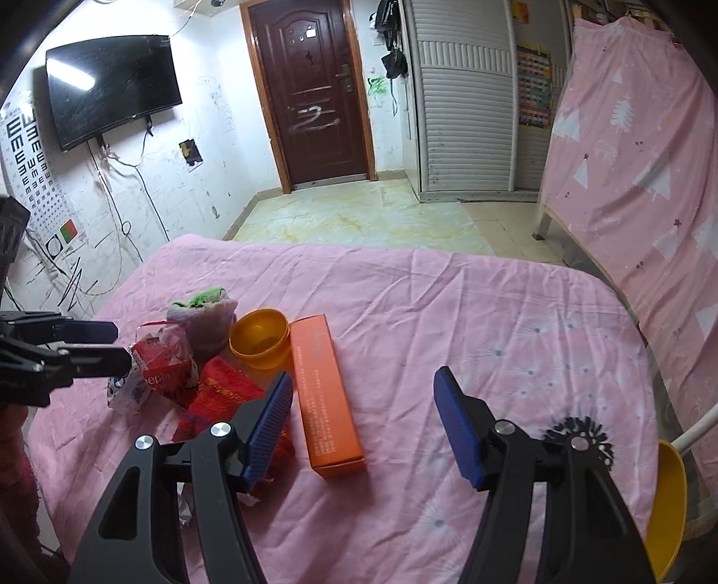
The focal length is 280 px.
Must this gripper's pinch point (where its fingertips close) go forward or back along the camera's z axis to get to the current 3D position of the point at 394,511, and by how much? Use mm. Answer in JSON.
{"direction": "back", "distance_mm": 27}

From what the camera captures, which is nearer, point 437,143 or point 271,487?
point 271,487

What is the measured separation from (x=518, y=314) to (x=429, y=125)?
1.83m

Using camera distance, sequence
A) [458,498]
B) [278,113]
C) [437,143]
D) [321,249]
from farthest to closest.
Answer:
[278,113] → [437,143] → [321,249] → [458,498]

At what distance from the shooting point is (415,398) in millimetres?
145

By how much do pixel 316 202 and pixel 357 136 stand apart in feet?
2.35

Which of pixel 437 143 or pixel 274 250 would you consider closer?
pixel 274 250

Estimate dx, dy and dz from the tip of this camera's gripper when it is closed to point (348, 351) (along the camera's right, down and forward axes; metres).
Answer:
(-0.009, -0.008, 0.045)

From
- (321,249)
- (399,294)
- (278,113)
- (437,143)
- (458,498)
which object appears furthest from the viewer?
(278,113)

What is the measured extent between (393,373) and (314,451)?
0.226ft

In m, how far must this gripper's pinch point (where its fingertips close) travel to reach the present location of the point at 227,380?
0.08

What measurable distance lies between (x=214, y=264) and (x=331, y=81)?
2348 millimetres

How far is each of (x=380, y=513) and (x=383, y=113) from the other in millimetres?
2523

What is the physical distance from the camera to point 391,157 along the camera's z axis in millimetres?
2236

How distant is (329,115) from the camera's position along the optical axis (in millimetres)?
1956

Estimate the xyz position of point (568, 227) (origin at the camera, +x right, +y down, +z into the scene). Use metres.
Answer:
(1.101, -0.421, 1.108)

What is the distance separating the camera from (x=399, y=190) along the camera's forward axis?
6.976ft

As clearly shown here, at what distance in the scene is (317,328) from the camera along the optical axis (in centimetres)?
15.9

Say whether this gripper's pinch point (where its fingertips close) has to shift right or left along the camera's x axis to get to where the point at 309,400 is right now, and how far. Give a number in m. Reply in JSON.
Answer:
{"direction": "left", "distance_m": 0.026}

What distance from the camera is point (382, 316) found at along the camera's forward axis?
0.19 metres

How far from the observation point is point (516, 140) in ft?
4.93

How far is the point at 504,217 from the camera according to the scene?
5.544ft

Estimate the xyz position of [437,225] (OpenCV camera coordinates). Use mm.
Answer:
(493, -521, 1676)

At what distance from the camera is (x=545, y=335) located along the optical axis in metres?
0.16

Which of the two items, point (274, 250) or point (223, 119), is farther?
point (223, 119)

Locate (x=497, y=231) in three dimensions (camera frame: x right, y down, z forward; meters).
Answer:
(0.885, -0.484, 1.577)

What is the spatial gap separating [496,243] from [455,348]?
5.186ft
